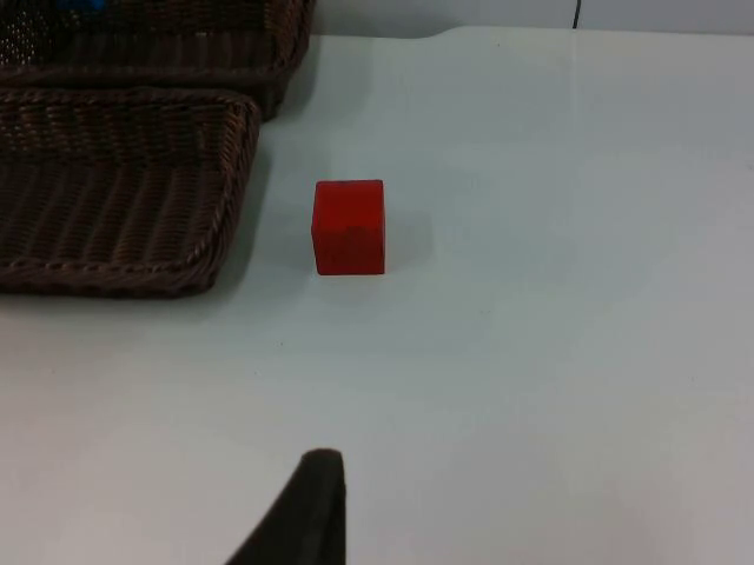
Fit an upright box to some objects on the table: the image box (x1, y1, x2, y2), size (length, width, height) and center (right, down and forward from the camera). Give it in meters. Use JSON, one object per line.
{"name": "red cube", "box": [311, 180, 385, 275], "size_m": [0.048, 0.047, 0.050], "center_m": [-0.018, -0.037, 0.514]}

